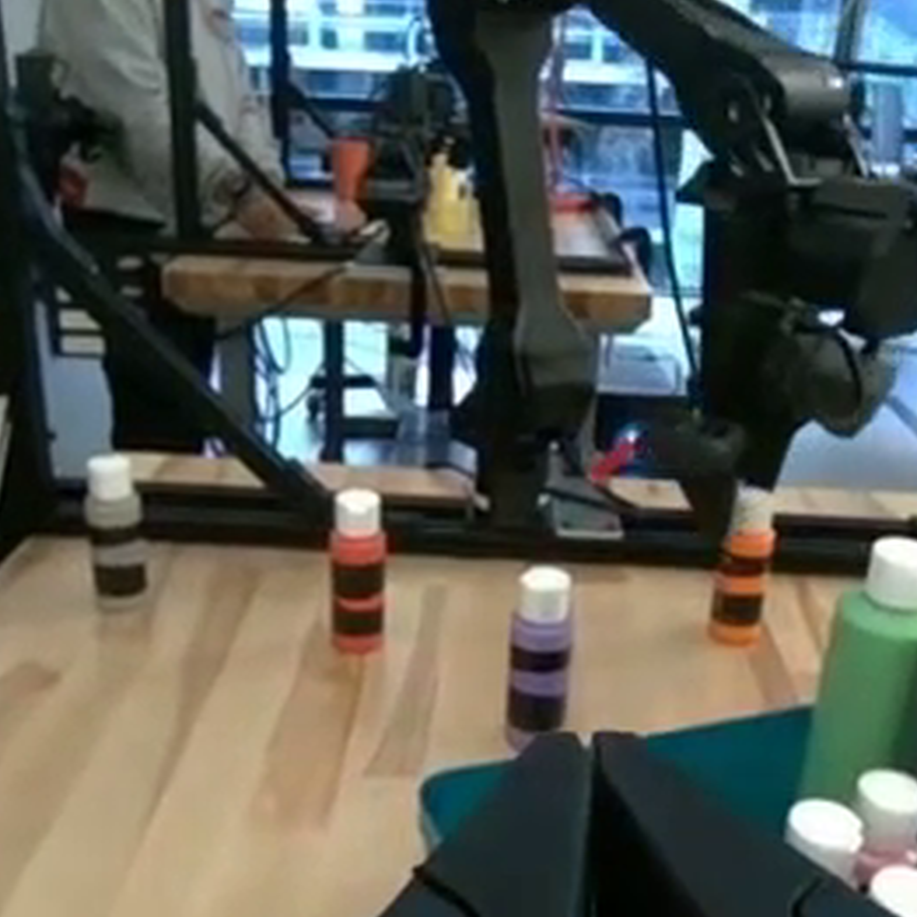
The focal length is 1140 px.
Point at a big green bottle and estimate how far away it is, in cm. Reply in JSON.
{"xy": [894, 621], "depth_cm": 48.0}
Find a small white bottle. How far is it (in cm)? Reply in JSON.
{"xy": [824, 820], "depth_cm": 41.2}
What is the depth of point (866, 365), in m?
0.634
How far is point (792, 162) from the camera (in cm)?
60.0
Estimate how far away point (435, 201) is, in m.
1.867
